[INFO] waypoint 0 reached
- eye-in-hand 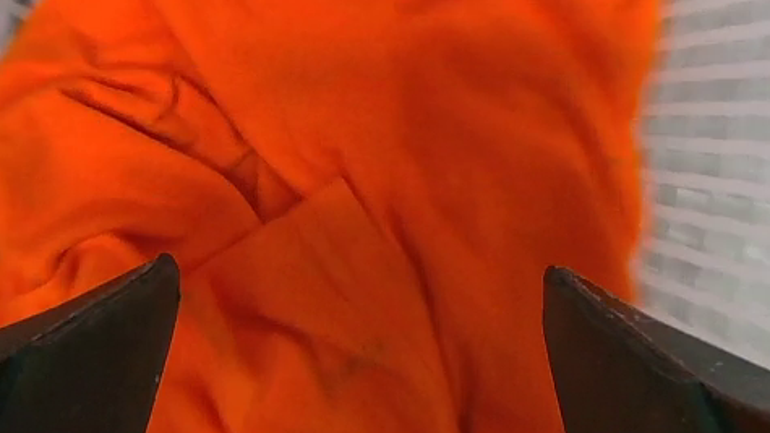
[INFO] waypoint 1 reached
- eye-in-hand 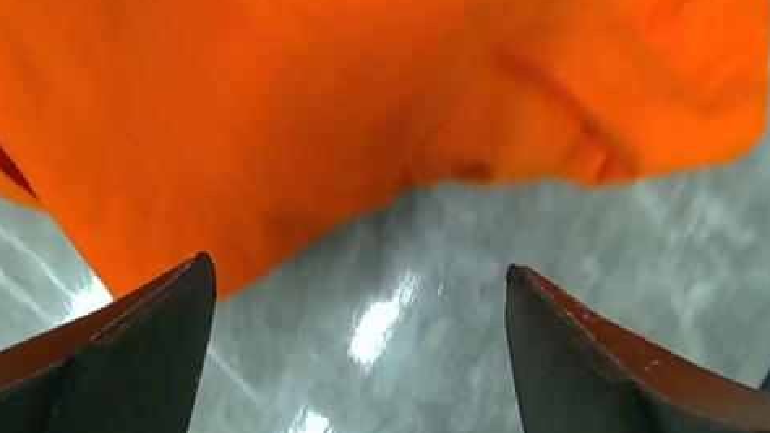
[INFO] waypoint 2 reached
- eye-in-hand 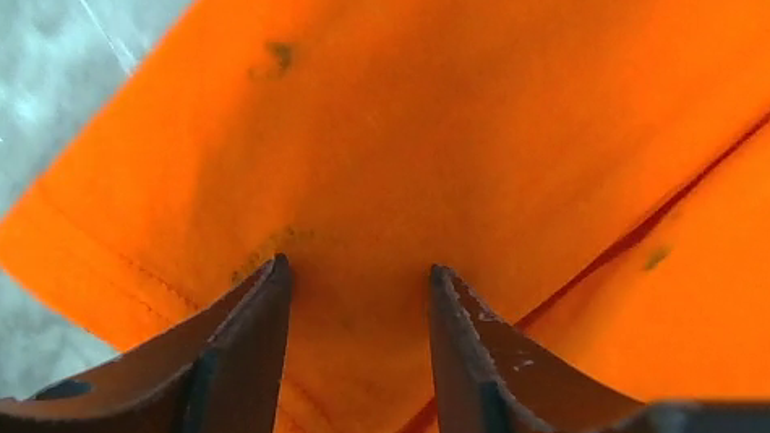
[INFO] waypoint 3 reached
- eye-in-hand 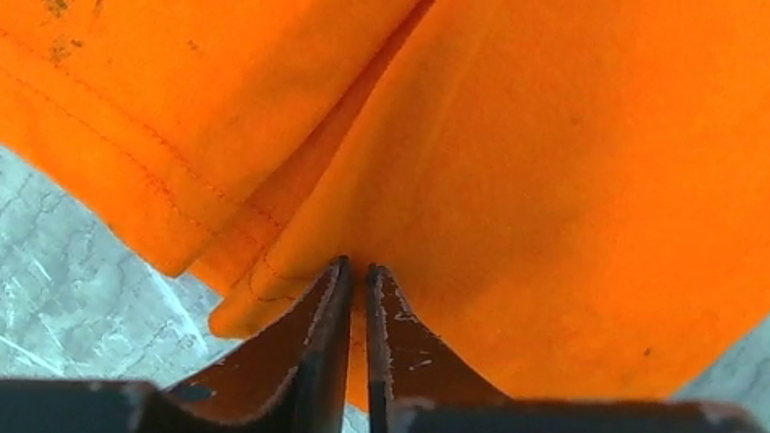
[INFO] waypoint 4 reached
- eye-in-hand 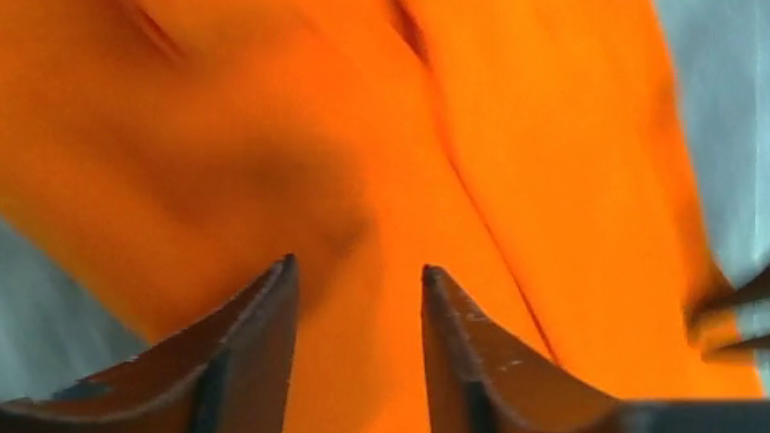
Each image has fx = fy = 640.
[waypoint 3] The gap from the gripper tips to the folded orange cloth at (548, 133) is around 2.1 inches.
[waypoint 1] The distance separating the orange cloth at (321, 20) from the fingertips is 3.7 inches.
